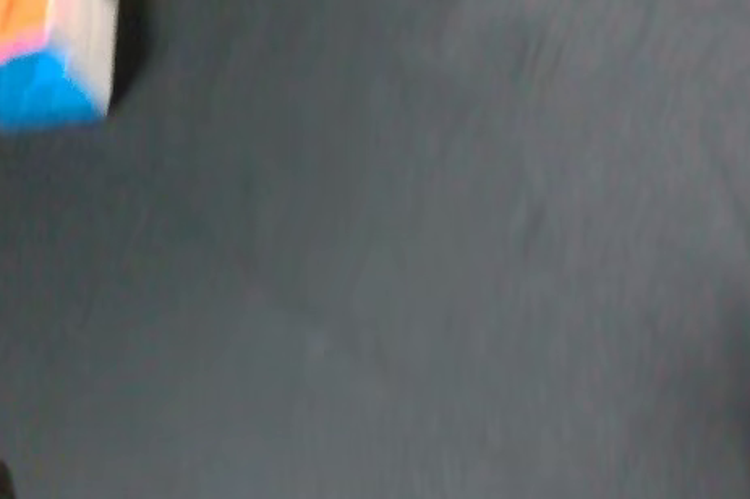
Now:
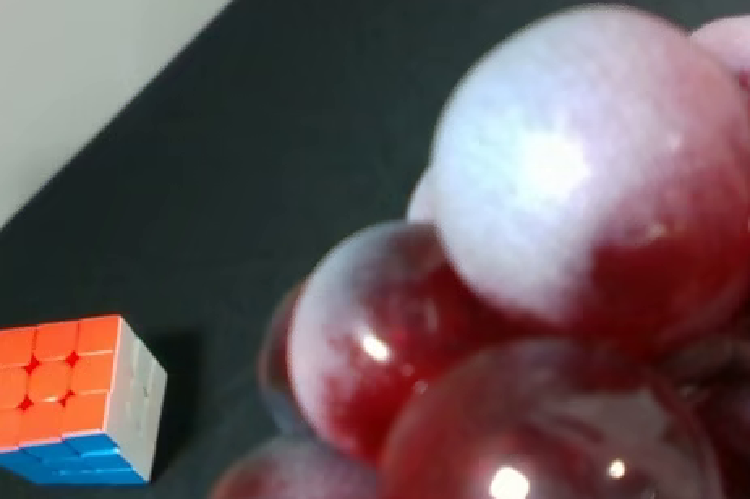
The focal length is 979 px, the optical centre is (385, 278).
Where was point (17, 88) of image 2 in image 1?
out of view
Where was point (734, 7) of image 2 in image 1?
out of view
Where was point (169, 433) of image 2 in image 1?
[129, 57]
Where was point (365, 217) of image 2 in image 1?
out of view
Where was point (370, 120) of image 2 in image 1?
out of view
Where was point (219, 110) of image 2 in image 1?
out of view
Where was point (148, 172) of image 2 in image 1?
out of view
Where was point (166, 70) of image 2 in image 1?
out of view
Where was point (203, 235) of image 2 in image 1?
out of view
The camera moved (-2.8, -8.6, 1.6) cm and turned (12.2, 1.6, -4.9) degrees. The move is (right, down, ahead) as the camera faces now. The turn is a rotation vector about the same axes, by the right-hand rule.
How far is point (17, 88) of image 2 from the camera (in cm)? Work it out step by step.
Match in image 1: out of view, so can't triangulate
Depth by eye ~ 51.9 cm
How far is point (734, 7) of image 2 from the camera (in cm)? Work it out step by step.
Match in image 1: out of view, so can't triangulate
Depth by eye ~ 53.6 cm
